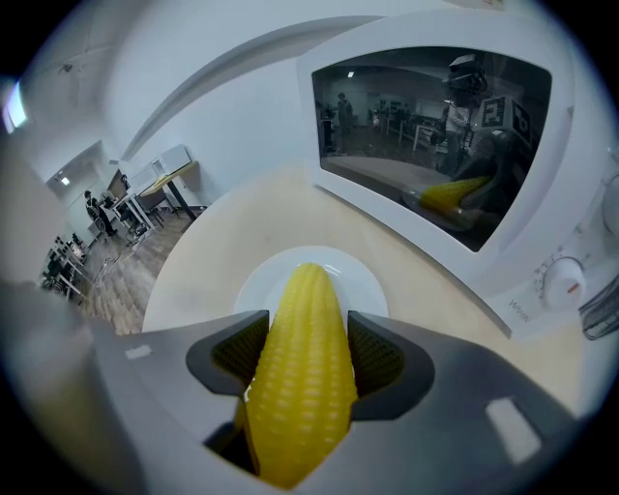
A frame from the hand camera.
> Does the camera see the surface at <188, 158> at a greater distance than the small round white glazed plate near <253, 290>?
yes
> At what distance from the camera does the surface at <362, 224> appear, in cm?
22.5 centimeters
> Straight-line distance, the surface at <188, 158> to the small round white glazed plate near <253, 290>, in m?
1.999 meters
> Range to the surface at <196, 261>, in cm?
21.1 centimeters
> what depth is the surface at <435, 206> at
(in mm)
122 millimeters
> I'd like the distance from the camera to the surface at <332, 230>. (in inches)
8.8 inches
